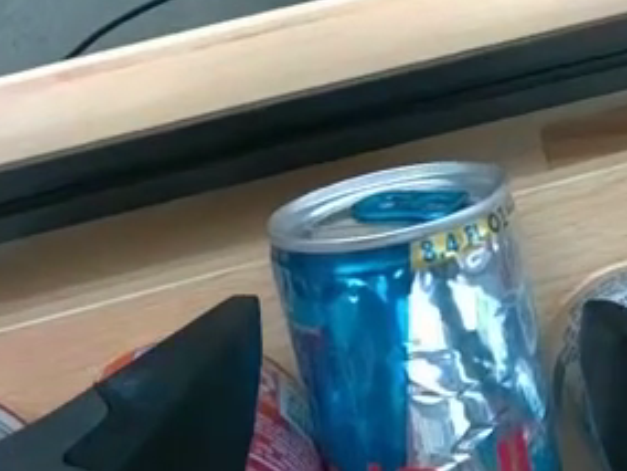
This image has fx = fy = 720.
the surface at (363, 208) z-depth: 15 cm.
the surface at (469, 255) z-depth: 13 cm.
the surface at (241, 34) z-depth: 20 cm.
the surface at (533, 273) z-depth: 18 cm.
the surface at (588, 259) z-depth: 18 cm.
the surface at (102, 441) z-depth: 6 cm.
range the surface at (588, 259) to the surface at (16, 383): 15 cm.
